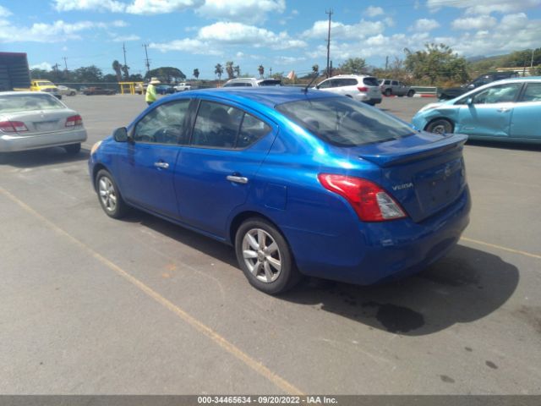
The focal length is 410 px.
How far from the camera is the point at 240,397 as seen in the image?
7.79 ft

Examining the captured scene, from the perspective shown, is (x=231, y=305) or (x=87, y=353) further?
(x=231, y=305)

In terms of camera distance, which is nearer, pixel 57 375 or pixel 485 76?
pixel 57 375

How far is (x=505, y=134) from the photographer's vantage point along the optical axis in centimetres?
926

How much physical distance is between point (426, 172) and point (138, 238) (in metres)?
3.24

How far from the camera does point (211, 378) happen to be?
252cm

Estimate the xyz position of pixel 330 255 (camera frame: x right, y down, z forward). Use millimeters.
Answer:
(417, 364, 2900)

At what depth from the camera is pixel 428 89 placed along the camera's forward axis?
39.2 metres

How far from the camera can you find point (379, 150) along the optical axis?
3004mm

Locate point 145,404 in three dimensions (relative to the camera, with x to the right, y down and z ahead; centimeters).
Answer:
(-70, 113, 233)

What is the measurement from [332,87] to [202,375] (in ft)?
65.9

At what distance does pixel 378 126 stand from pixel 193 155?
1.68 metres

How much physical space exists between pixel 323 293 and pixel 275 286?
1.40 ft

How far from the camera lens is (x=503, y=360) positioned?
259cm

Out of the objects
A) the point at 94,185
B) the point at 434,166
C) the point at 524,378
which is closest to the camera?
the point at 524,378

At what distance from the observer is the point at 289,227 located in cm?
304

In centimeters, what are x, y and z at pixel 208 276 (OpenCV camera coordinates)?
(-57, 67, 382)

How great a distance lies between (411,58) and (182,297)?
2169 inches

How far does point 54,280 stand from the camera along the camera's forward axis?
3805 millimetres

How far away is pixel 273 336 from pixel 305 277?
0.89 meters

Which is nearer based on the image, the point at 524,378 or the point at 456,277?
the point at 524,378

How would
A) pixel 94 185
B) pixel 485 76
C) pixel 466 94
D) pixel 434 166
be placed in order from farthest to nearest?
pixel 485 76 > pixel 466 94 > pixel 94 185 > pixel 434 166

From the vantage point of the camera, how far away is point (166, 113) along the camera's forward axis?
436 cm
